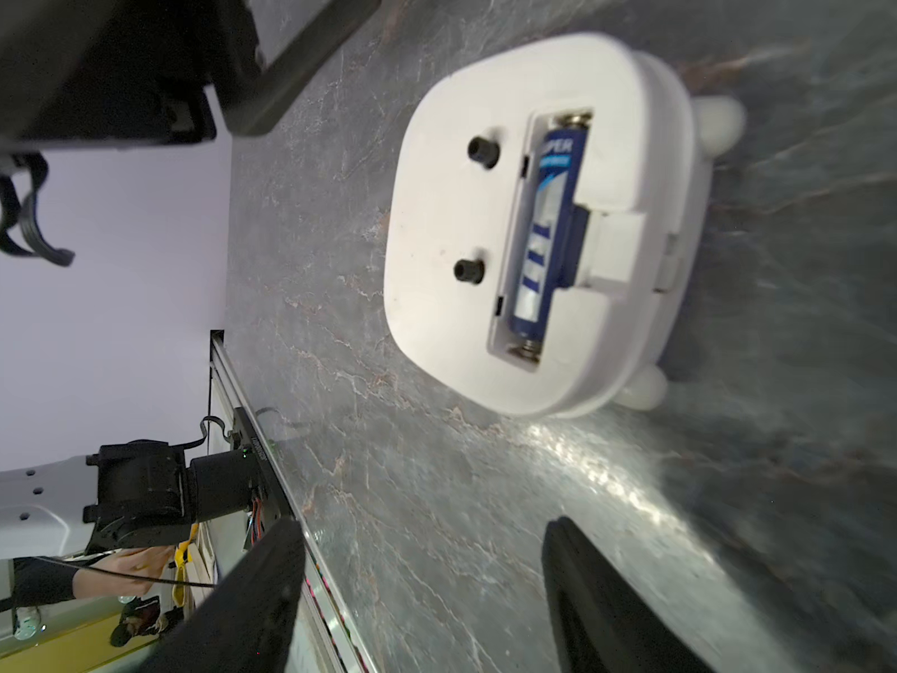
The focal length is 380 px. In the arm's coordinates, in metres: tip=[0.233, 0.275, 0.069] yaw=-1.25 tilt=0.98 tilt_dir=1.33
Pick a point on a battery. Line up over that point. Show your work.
Battery: pixel (556, 227)
Where the gripper would land: (555, 483)
Offset right in the picture ≈ 0.023 m
Offset up in the picture ≈ 0.072 m
Picture right, in the arm's axes = (cos(yaw), sin(yaw)) = (cos(-1.25), sin(-1.25)) = (0.315, -0.949)
Picture up, in the arm's axes = (-sin(yaw), cos(yaw)) = (0.949, 0.315)
Move = offset right * picture right + offset up * picture up = 0.023 * (0.315, -0.949) + 0.072 * (0.949, 0.315) = (0.076, 0.001) m
New position = tip + move = (0.233, 0.275) + (0.076, 0.001) = (0.309, 0.276) m
Distance to move = sqrt(0.076^2 + 0.001^2) = 0.076 m
Lined up before moving (within 0.02 m)? 0.076 >= 0.02, so no
